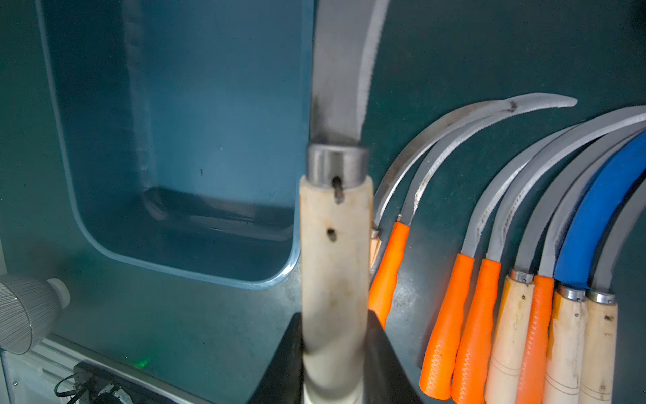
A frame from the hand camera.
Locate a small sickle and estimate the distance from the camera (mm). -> (334,245), 61 millimetres
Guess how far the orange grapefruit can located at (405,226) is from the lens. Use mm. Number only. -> not in frame
